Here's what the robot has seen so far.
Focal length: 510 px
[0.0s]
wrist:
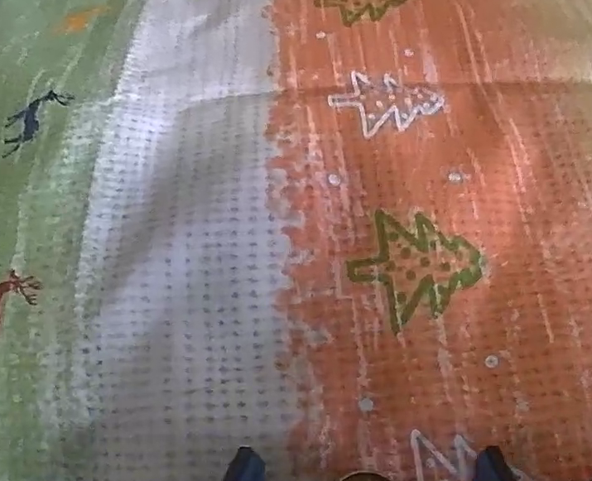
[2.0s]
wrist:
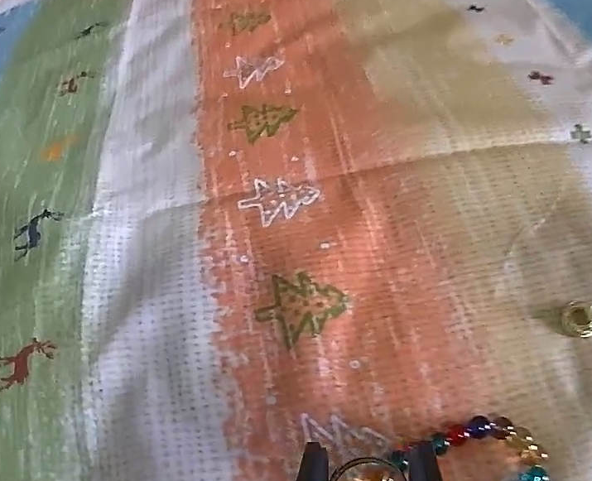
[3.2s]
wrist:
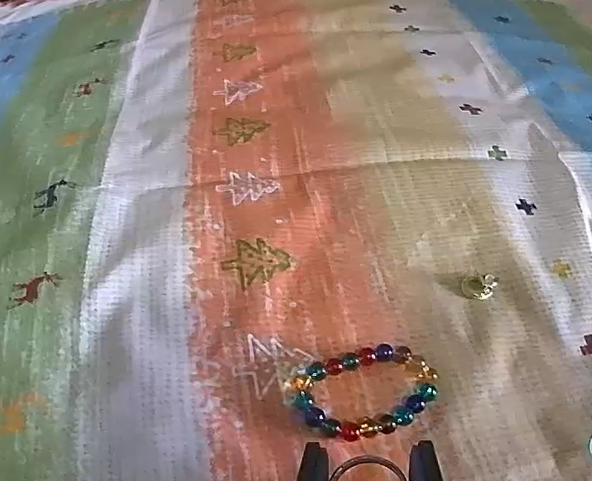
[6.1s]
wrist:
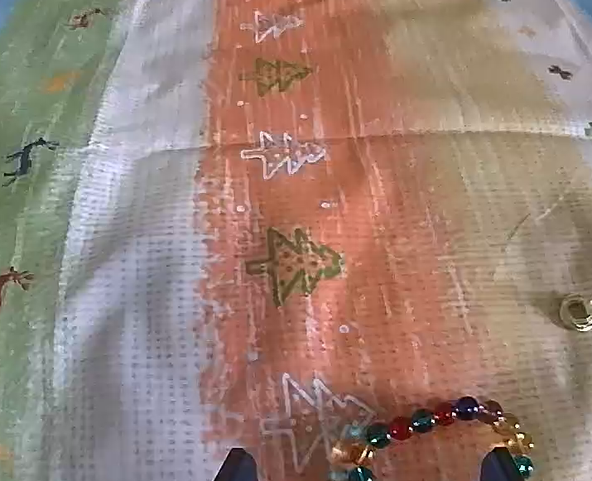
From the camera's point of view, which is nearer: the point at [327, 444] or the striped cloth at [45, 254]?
point at [327, 444]

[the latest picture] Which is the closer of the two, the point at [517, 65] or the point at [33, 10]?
point at [517, 65]

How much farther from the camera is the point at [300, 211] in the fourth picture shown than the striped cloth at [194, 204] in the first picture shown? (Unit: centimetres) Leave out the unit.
7.3

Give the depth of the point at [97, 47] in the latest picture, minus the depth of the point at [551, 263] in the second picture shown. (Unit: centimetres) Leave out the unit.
9.0

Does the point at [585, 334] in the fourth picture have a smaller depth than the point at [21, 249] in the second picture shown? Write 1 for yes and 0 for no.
1

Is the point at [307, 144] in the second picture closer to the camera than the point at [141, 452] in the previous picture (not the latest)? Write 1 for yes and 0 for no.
0

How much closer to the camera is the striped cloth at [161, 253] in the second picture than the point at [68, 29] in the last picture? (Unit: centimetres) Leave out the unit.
8.5

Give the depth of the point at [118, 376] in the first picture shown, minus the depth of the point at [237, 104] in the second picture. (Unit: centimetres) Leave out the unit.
-18.6

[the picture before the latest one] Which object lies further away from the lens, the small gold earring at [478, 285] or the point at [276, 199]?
point at [276, 199]

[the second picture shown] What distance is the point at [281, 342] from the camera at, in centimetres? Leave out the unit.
21.5

